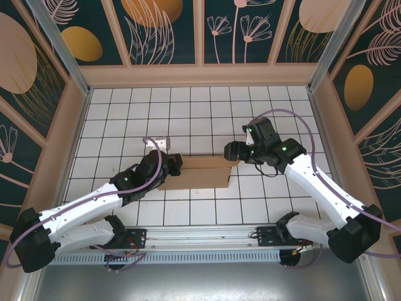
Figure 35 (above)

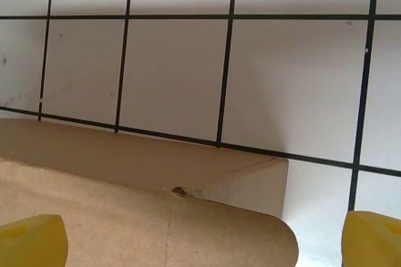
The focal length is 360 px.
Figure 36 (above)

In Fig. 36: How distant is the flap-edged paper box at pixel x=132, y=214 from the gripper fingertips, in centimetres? around 3.6 centimeters
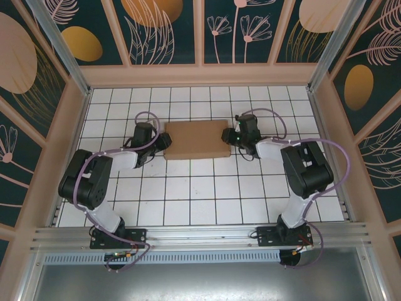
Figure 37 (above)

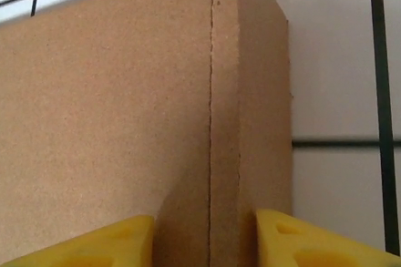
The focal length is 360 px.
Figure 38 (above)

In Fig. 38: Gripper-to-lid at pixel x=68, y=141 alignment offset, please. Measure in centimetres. left 4.5 centimeters, up 0.6 centimeters
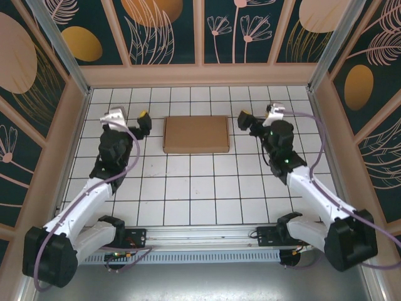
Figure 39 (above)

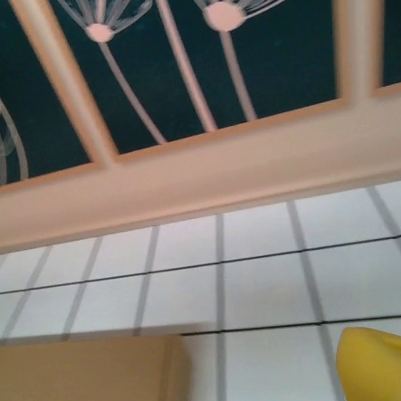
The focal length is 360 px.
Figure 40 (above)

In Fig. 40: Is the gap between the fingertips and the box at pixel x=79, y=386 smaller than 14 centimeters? no
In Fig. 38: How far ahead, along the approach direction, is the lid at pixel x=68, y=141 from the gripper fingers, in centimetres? around 3.4 centimeters
